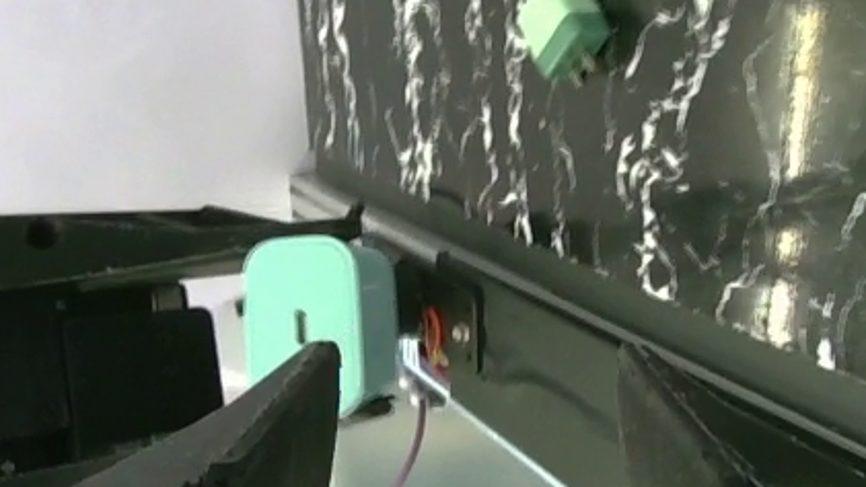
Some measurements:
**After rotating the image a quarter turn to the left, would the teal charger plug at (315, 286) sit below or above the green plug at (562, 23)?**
below

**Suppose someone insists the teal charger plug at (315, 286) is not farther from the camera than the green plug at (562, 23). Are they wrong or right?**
right

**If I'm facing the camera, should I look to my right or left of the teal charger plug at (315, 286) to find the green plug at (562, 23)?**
left

